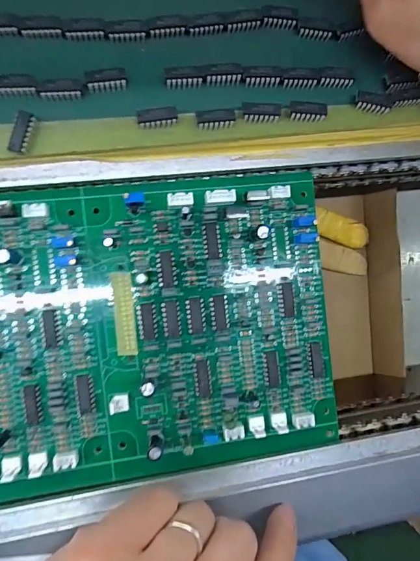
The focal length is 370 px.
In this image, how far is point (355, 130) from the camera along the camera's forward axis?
19.8cm

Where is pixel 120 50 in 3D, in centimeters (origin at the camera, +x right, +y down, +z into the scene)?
(-4.4, -11.2, 18.3)

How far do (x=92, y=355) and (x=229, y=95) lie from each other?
5.74 inches

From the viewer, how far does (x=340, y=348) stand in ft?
1.07

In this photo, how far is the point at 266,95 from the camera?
18.5 centimetres

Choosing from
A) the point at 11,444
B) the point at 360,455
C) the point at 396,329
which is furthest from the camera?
the point at 396,329

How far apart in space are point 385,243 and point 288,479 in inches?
7.91

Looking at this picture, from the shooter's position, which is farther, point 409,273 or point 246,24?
point 409,273

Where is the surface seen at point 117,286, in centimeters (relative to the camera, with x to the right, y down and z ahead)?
(-4.7, 0.3, 19.1)

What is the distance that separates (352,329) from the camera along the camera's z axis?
1.062 ft

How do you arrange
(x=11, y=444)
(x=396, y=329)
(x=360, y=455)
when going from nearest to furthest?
(x=11, y=444) → (x=360, y=455) → (x=396, y=329)

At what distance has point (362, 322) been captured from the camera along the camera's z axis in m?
0.32

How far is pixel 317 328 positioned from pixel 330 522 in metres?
0.10

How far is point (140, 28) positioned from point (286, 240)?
126 millimetres

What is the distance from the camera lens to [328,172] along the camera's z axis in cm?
21.3

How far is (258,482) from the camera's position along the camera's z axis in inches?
7.71

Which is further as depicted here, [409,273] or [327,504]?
[409,273]

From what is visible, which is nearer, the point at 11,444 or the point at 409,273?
the point at 11,444

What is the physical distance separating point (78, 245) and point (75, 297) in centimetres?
2.6

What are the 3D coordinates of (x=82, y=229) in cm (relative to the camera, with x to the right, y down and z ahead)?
(-6.4, -2.6, 18.9)

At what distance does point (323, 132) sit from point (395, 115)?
41mm

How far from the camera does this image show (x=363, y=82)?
0.19 m

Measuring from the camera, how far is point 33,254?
0.610 ft
